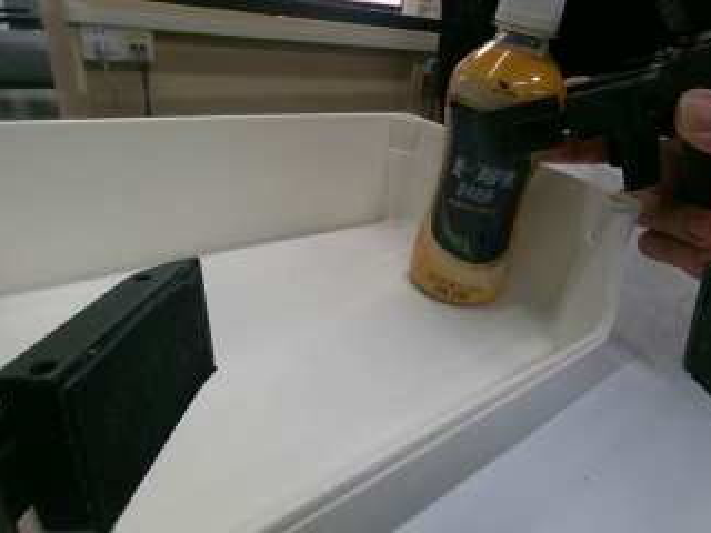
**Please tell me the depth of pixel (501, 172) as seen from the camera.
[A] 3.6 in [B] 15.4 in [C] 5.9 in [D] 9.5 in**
[D] 9.5 in

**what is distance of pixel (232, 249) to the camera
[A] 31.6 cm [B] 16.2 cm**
[A] 31.6 cm

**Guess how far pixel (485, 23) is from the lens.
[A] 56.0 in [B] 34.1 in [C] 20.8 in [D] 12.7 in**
[A] 56.0 in

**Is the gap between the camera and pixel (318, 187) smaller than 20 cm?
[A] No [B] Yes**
[A] No

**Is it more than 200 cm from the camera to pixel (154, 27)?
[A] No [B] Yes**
[A] No

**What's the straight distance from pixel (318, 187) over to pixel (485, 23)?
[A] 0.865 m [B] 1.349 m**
[B] 1.349 m

